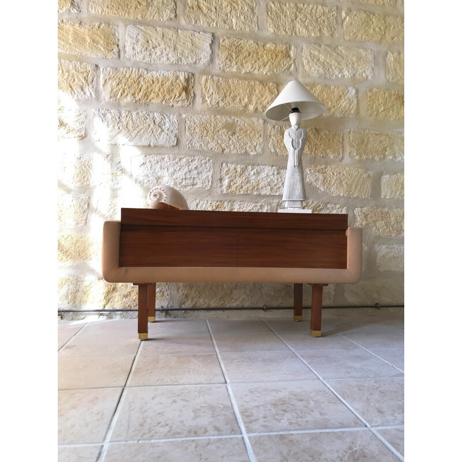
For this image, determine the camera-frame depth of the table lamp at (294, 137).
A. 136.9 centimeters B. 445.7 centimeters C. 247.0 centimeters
C. 247.0 centimeters
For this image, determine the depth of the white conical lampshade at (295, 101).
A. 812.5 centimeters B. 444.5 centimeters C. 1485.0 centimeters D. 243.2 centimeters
D. 243.2 centimeters
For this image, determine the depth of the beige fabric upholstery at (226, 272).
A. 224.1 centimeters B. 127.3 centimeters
A. 224.1 centimeters
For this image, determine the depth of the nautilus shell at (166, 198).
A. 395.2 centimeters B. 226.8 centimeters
B. 226.8 centimeters
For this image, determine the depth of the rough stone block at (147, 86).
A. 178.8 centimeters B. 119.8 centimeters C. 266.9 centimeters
C. 266.9 centimeters
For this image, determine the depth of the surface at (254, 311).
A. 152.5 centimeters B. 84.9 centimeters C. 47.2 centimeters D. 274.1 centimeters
D. 274.1 centimeters
